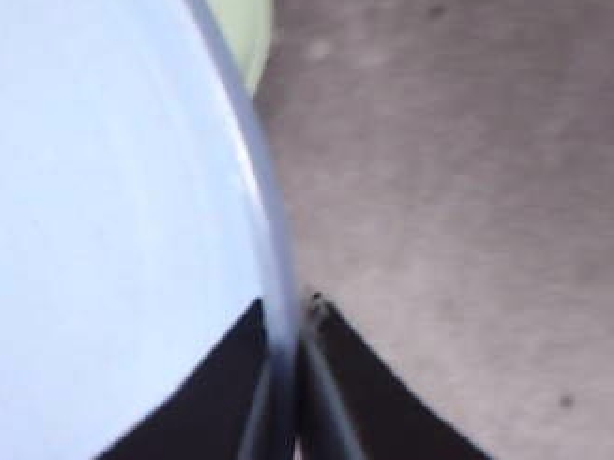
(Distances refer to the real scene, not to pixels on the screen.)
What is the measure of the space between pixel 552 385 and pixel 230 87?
10.37 inches

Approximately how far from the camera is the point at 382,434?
0.302 feet

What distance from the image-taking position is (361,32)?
369 millimetres

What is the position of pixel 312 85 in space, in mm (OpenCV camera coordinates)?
(3, -65, 378)

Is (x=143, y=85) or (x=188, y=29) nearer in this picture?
(x=188, y=29)

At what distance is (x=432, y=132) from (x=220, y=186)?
8.66 inches

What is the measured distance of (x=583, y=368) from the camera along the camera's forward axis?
33.9 cm

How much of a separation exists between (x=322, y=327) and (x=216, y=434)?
32mm

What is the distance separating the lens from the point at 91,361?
0.183m

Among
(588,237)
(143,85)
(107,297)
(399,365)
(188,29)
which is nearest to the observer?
(188,29)

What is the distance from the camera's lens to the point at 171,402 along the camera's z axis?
3.83 inches

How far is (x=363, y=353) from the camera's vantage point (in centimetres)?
11.2

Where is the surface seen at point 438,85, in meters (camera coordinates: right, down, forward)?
(0.056, -0.062, 0.357)

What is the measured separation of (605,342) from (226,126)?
25.9 centimetres

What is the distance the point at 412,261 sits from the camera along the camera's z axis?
363 millimetres

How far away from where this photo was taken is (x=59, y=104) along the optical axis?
17.1cm

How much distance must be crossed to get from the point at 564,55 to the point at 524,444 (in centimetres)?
15.7

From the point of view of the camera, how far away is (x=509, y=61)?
1.135ft

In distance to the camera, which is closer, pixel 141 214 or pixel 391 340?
pixel 141 214

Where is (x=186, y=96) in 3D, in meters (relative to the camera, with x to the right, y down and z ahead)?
(-0.022, -0.024, 0.151)

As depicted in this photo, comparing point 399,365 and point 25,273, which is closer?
point 25,273

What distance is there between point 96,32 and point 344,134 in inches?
8.70

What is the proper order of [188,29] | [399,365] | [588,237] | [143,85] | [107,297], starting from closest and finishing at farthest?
[188,29] → [143,85] → [107,297] → [588,237] → [399,365]
